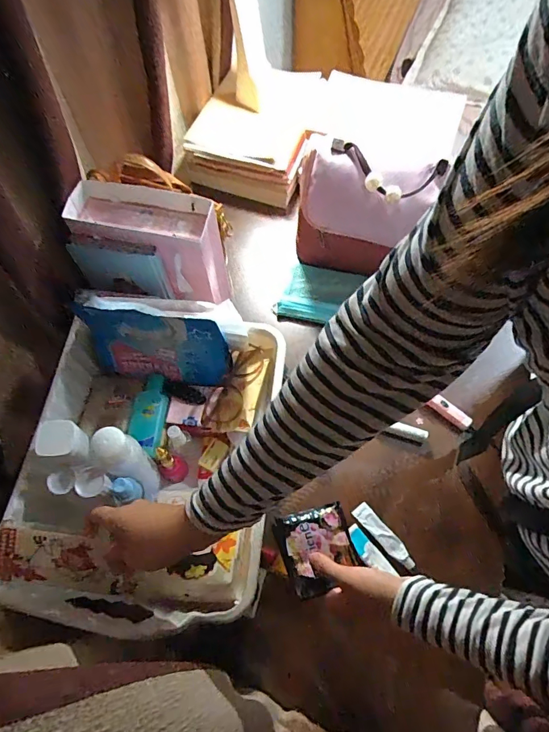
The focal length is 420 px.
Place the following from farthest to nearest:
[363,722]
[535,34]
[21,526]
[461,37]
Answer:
[461,37]
[363,722]
[21,526]
[535,34]

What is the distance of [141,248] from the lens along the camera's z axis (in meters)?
0.560

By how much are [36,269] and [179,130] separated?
1.735ft

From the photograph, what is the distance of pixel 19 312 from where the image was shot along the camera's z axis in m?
0.584

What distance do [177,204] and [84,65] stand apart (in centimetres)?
27.8

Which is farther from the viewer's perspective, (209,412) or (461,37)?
(461,37)

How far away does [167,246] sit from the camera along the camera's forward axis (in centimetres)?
55.8

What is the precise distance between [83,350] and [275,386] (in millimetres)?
257

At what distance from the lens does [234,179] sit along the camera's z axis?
817 mm

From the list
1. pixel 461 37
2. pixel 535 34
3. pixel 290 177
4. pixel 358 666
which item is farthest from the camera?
pixel 461 37

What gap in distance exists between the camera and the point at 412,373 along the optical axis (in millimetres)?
306

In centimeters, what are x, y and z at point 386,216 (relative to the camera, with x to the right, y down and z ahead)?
(17.4, -23.2, 66.8)

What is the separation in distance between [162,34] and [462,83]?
40.55 inches

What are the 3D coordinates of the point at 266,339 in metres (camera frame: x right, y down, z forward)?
(-0.013, -0.037, 0.598)

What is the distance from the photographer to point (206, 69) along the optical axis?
870 millimetres

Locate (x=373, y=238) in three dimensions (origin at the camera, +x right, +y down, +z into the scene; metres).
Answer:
(0.158, -0.204, 0.690)

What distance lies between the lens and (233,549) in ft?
1.504

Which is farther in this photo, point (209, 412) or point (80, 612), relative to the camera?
point (209, 412)

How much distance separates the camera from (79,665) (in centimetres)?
36.5

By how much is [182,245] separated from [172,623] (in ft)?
1.488

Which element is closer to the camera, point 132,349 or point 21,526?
point 21,526

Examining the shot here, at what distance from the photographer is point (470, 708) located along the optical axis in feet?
1.676

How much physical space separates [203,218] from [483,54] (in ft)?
4.354
